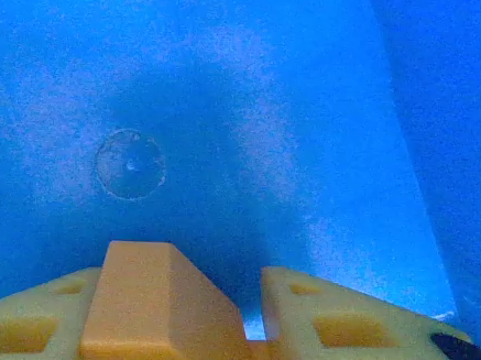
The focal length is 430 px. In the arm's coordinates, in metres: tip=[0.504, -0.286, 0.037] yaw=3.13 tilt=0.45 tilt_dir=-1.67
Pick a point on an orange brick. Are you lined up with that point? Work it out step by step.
Orange brick: pixel (161, 316)
Where the gripper would land: (183, 291)
Error right in the picture ~ -0.004 m
Error up in the picture ~ 0.008 m, after correcting for the viewing angle (in raw pixels, the point is below the landing spot)
Picture right, in the arm's axes = (cos(yaw), sin(yaw)) = (cos(3.13), sin(3.13)) = (-1.000, 0.012)
Picture up, in the arm's axes = (-sin(yaw), cos(yaw)) = (-0.012, -1.000)
Move = error right * picture right + error up * picture up = -0.004 * (-1.000, 0.012) + 0.008 * (-0.012, -1.000) = (0.004, -0.008) m
Target = tip + move = (0.504, -0.286) + (0.004, -0.008) = (0.508, -0.294) m
Length of the move = sqrt(0.004**2 + (-0.008)**2) = 0.009 m
Lined up (within 0.02 m)? 0.009 < 0.02, so yes
